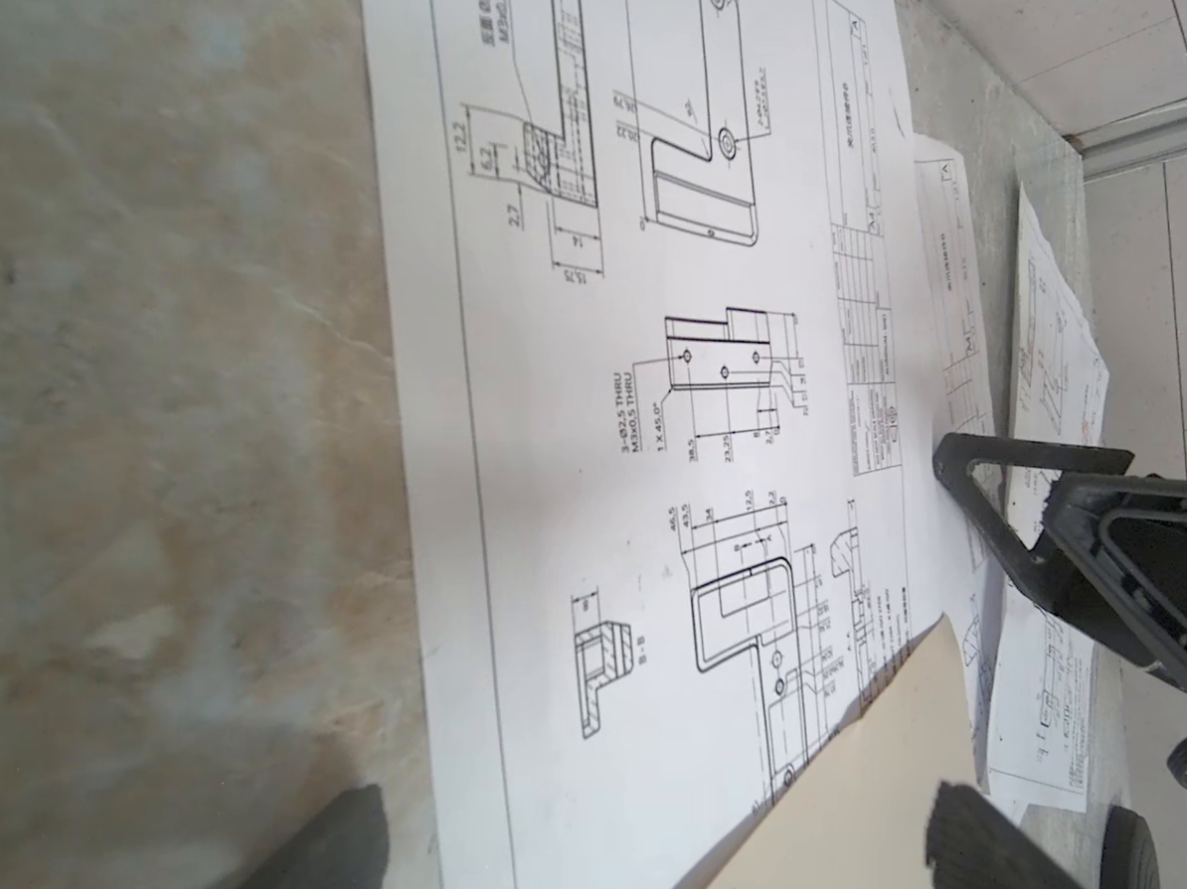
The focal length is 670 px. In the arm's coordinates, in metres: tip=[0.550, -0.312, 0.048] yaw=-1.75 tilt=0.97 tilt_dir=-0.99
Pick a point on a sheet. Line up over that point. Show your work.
Sheet: pixel (661, 283)
Spot straight below the gripper: (514, 766)
Offset right in the picture: about 0.034 m
Offset up in the picture: about 0.091 m
Picture right, in the arm's axes = (cos(yaw), sin(yaw)) = (cos(-1.75), sin(-1.75)) = (-0.178, -0.984)
Picture up, in the arm's axes = (-sin(yaw), cos(yaw)) = (0.984, -0.178)
Move = offset right * picture right + offset up * picture up = 0.034 * (-0.178, -0.984) + 0.091 * (0.984, -0.178) = (0.083, -0.050) m
Target = tip + move = (0.550, -0.312) + (0.083, -0.050) = (0.633, -0.362) m
Length of the move = sqrt(0.083^2 + (-0.050)^2) = 0.097 m
Already lined up (within 0.02 m)? 0.097 >= 0.02, so no
